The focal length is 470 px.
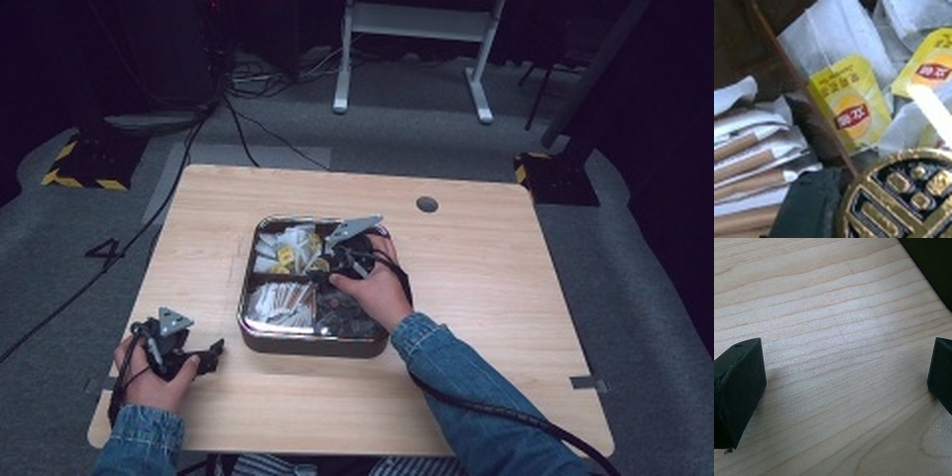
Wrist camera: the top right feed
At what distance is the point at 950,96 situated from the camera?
13.9cm

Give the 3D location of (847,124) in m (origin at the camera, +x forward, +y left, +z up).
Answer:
(0.168, -0.005, -0.002)

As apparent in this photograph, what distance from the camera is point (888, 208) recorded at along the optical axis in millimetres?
87

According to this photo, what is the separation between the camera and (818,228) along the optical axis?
77mm

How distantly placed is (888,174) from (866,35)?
9.3cm

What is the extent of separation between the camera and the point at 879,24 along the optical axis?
184mm

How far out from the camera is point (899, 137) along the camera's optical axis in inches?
5.47

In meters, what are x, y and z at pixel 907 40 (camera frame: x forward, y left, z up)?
(0.176, -0.028, 0.029)

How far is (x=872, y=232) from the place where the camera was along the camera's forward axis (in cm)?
8.5

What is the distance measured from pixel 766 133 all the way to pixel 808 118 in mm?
15

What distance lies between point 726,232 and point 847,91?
6.5cm

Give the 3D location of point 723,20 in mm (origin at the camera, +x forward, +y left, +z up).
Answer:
(184, 40, 36)

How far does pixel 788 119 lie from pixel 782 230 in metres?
0.10

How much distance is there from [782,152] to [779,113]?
0.074ft

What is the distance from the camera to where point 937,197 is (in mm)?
87

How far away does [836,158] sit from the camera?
0.14 metres

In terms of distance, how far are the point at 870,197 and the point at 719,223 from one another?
0.06 metres

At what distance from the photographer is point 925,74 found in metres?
0.16
